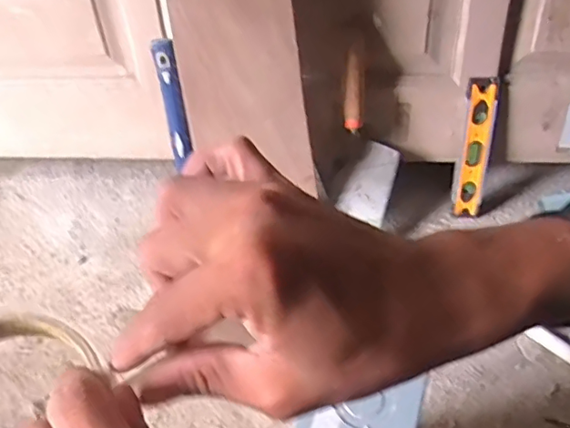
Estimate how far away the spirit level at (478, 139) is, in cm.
80.1
